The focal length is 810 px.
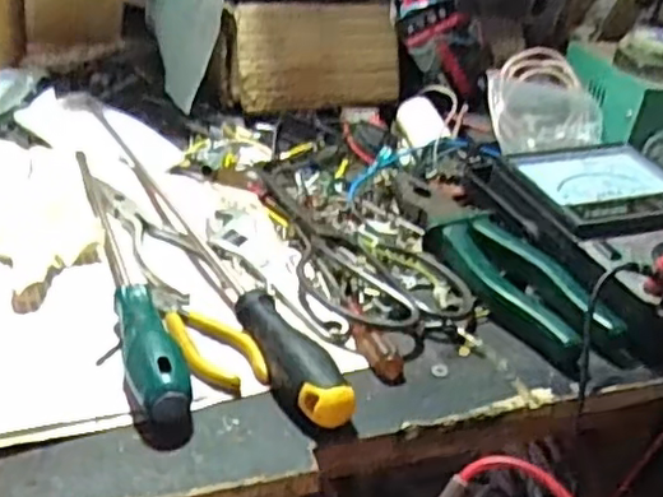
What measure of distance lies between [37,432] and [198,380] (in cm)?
8.3

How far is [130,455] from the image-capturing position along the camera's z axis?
1.196 feet

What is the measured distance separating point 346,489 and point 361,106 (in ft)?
1.004

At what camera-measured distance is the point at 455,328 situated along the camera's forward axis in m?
0.470

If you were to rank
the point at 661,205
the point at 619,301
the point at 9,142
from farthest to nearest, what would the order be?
the point at 9,142, the point at 661,205, the point at 619,301

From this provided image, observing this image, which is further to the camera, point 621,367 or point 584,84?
point 584,84

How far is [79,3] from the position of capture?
0.683 meters

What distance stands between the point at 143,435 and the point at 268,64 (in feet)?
1.181

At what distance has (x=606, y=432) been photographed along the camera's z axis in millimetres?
521

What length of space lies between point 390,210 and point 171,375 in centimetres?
25.2

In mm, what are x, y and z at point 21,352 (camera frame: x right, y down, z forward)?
(-163, 55, 412)

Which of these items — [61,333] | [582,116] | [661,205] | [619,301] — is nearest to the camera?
[61,333]

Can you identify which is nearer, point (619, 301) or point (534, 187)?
point (619, 301)

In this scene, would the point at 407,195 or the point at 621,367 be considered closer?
the point at 621,367

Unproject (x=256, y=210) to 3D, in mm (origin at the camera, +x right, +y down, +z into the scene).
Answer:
(-51, -26, 554)

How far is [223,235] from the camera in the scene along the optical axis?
0.527 m

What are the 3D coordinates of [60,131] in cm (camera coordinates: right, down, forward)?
(-21.2, -9.1, 61.7)

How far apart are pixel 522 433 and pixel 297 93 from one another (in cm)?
31.4

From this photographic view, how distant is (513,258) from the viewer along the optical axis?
529mm

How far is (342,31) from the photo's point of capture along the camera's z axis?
0.654 meters

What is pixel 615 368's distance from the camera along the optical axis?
46.3 centimetres

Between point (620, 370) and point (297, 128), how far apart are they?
0.304 meters

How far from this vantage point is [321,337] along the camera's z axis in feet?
1.489
